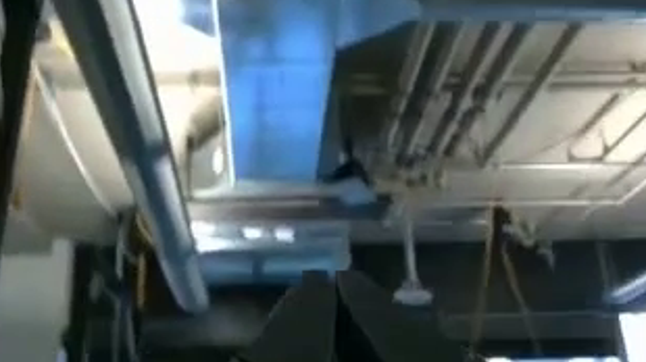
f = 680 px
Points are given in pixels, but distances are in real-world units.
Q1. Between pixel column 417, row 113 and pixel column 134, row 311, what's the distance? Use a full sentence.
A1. Measured in 3D, the distance from pixel column 417, row 113 to pixel column 134, row 311 is 2.11 meters.

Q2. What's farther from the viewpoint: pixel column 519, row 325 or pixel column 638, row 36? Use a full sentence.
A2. Out of pixel column 519, row 325 and pixel column 638, row 36, the one further from the camera is pixel column 519, row 325.

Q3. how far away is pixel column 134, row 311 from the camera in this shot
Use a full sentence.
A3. The z-distance from the camera to pixel column 134, row 311 is 3.97 meters.

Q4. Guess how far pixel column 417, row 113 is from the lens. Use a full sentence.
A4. Seen from the camera, pixel column 417, row 113 lies at a depth of 2.99 meters.

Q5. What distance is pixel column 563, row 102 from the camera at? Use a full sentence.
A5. Relative to the camera, pixel column 563, row 102 sits at a depth of 2.97 meters.

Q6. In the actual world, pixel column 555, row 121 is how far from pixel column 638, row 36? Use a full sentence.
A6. The 3D distance between pixel column 555, row 121 and pixel column 638, row 36 comes to 0.56 meters.

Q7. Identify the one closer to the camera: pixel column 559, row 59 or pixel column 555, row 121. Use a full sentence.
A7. Of pixel column 559, row 59 and pixel column 555, row 121, the shallower in depth is pixel column 559, row 59.

